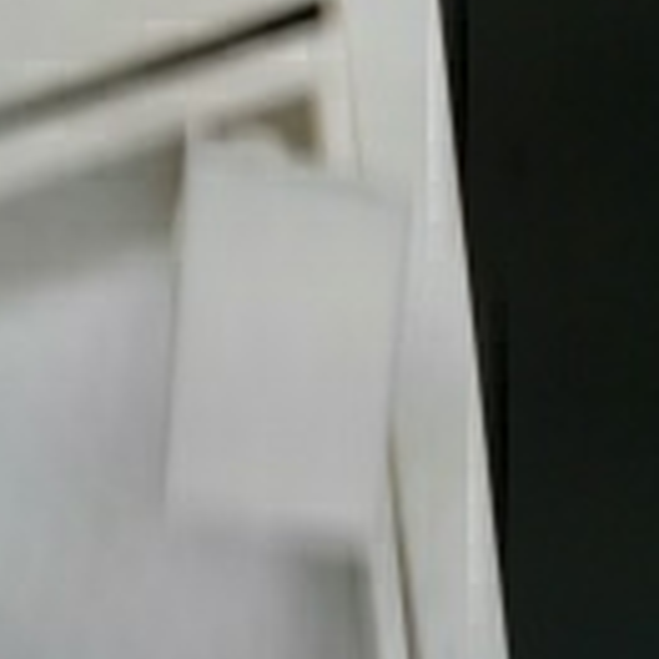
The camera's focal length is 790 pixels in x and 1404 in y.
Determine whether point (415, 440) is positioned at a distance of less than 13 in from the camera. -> Yes.
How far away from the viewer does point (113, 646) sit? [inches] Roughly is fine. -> About 8 in.
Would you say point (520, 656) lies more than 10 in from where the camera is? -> No.
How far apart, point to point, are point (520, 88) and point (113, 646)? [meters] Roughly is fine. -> About 0.13 m.
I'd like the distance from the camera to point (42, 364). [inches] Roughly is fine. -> About 7 in.
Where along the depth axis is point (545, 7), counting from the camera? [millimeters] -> About 206 mm.
